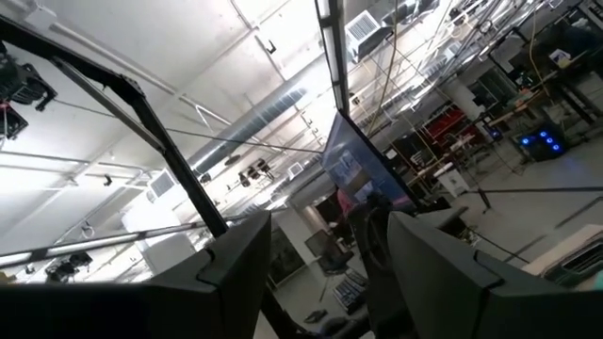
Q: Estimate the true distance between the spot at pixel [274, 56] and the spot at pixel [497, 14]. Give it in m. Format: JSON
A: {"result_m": 3.68}
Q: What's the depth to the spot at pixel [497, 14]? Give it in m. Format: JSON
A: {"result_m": 4.58}
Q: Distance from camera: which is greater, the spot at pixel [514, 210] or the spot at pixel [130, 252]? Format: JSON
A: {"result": "spot at pixel [130, 252]"}
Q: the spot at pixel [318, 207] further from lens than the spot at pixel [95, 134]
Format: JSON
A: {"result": true}
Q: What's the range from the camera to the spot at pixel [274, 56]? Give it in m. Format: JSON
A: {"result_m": 3.31}
